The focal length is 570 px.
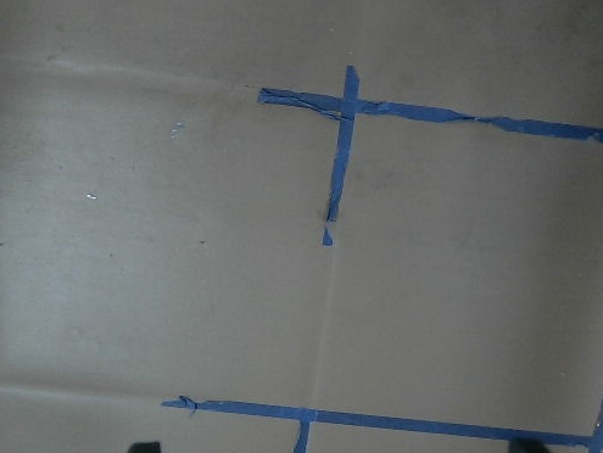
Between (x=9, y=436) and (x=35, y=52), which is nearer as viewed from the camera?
(x=35, y=52)

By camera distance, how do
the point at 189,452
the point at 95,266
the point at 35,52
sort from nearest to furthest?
the point at 35,52, the point at 95,266, the point at 189,452

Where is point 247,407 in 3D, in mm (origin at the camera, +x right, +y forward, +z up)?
(-42, 443, -143)

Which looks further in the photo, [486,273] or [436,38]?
[486,273]

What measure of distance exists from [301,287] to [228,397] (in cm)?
10.6

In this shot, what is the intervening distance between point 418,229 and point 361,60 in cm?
12.8

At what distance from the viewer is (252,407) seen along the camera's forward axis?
44.3cm

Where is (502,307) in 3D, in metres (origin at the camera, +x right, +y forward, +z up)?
(0.154, 0.436, -0.062)

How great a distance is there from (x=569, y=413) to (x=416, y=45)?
1.027 ft

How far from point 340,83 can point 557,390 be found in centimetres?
29.5

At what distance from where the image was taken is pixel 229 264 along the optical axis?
421 millimetres

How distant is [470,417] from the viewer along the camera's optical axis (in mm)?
452

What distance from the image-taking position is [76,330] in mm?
425

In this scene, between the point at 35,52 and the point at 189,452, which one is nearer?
the point at 35,52

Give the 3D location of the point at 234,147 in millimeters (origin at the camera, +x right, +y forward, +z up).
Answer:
(-48, 405, 56)

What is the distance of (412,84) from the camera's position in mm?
402

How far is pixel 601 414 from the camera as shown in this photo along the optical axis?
45.6 centimetres

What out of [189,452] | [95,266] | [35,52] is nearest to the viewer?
[35,52]

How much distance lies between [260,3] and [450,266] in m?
0.232

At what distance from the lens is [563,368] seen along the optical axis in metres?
0.447

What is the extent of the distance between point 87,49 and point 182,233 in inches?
5.56

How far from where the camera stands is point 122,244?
0.414 meters

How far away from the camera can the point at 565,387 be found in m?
0.451
